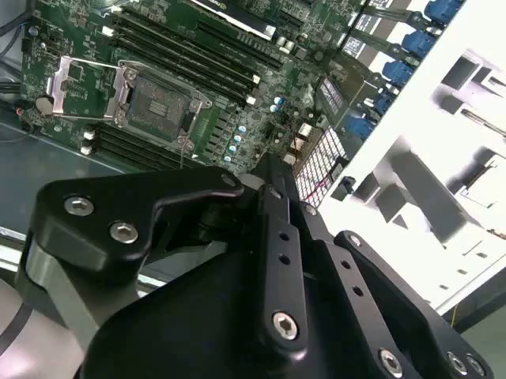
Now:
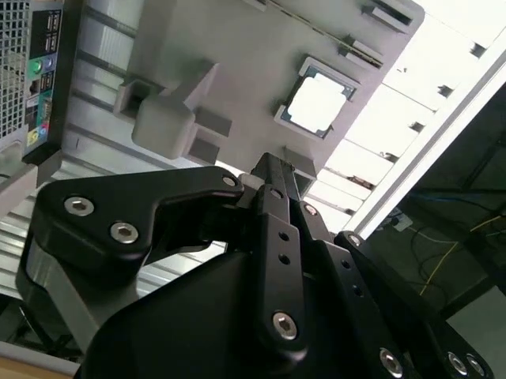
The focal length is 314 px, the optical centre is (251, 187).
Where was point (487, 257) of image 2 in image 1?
out of view
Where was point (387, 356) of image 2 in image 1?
on the gripper
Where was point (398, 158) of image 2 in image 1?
out of view
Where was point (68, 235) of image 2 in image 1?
on the gripper
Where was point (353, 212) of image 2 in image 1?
[487, 256]
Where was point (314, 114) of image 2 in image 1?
[488, 192]
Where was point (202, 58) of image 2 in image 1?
[408, 151]
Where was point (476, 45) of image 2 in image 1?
out of view
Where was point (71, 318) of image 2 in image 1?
on the gripper
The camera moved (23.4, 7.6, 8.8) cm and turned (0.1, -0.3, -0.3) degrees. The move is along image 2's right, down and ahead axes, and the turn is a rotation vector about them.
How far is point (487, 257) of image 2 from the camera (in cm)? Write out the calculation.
Same point in image 1: out of view, so can't triangulate
Estimated depth ≈ 126.6 cm
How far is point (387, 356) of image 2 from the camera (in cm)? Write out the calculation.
Same point in image 1: it moves with the camera, so can't triangulate
Estimated depth ≈ 6.6 cm
